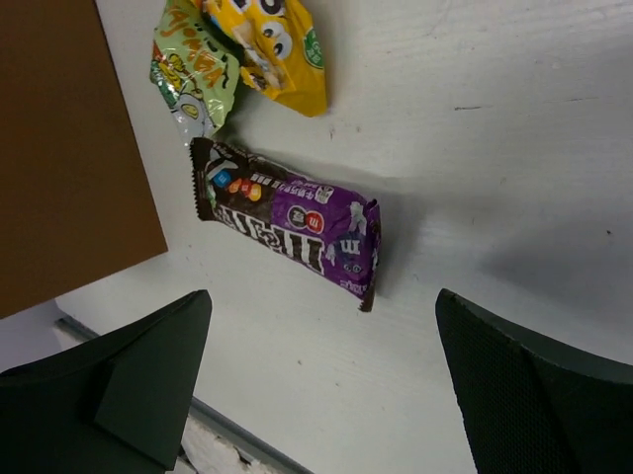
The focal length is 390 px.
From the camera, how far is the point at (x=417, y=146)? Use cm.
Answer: 16.0 cm
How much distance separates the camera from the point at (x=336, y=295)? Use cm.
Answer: 22.1 cm
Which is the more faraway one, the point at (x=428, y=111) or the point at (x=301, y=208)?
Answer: the point at (x=301, y=208)
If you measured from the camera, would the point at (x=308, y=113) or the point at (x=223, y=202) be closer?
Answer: the point at (x=308, y=113)
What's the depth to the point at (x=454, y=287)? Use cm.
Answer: 17.4 cm
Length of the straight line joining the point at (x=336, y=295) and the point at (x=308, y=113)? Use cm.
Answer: 10.2 cm
